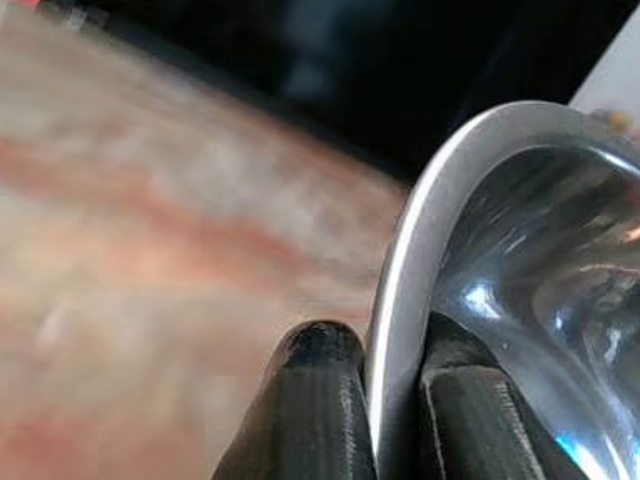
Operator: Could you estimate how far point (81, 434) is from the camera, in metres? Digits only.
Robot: 0.227
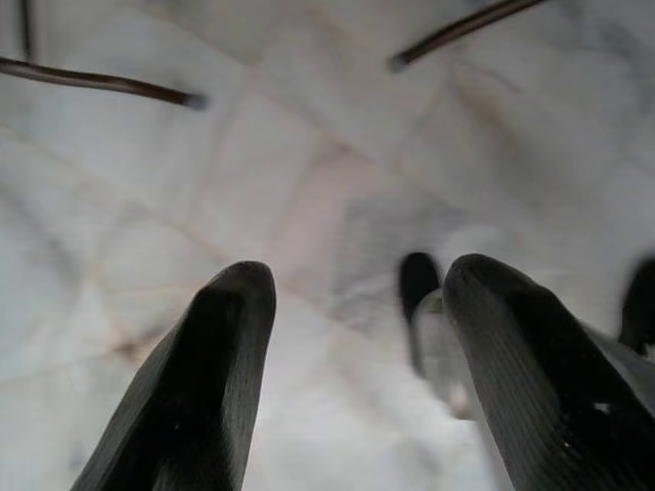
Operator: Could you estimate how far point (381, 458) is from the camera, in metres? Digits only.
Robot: 0.651
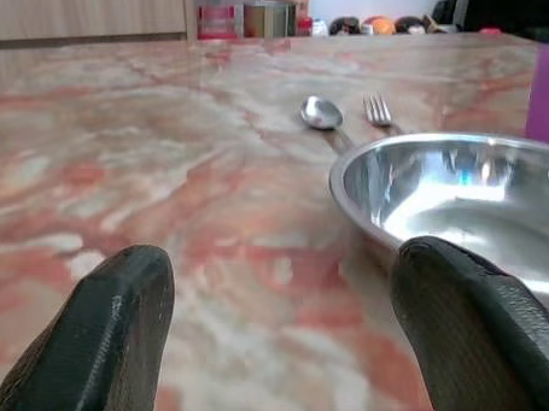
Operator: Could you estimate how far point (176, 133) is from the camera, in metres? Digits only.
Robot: 0.471
